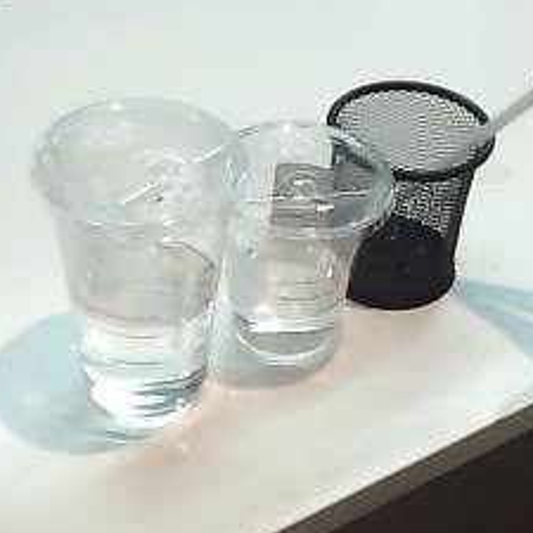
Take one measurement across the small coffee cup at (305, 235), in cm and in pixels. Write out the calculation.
Real size ≈ 12.9 cm
Endpoints: (286, 362), (322, 123)
Size in the image = sqrt((322 - 286)^2 + (362 - 123)^2) = 242 px
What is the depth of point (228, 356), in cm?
59.8
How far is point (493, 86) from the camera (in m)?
0.809
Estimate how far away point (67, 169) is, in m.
0.469
